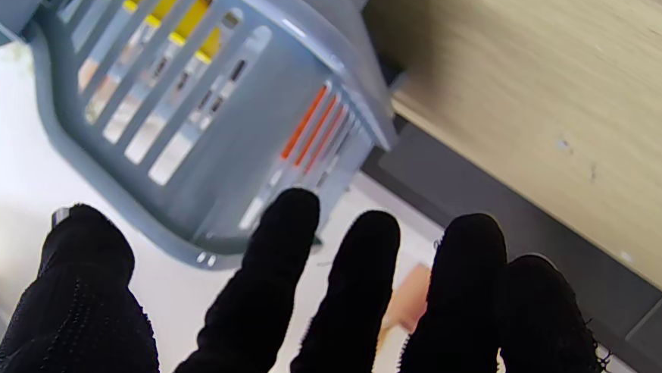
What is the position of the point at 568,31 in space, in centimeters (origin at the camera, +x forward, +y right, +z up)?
(20.2, 10.3, 6.7)

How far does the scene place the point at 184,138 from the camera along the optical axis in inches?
8.58

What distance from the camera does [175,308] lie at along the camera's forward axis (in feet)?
2.194

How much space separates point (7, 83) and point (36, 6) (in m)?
0.750

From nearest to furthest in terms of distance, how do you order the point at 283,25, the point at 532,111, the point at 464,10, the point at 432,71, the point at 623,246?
the point at 283,25 → the point at 464,10 → the point at 532,111 → the point at 432,71 → the point at 623,246

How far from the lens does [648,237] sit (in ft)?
1.221

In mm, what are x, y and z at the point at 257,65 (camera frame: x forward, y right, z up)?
(217, -39, 62)

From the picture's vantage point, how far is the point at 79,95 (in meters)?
0.232

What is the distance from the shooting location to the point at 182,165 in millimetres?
212

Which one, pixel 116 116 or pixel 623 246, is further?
pixel 623 246

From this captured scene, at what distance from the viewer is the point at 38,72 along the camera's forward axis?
9.05 inches

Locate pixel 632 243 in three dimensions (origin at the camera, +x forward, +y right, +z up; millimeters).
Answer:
(415, 275, -55)

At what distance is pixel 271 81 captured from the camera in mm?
220

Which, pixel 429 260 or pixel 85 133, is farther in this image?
pixel 429 260

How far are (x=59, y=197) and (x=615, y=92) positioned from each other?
0.867m

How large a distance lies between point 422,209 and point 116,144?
0.472m

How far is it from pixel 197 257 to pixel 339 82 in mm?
128

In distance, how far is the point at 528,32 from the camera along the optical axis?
22.3cm

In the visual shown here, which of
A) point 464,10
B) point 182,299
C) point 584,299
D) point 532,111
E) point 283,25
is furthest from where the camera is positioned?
point 182,299

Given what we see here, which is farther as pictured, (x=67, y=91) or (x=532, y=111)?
(x=532, y=111)

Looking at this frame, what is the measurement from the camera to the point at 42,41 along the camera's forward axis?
0.234m

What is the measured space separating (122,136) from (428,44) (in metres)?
0.219

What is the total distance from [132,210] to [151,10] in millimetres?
115
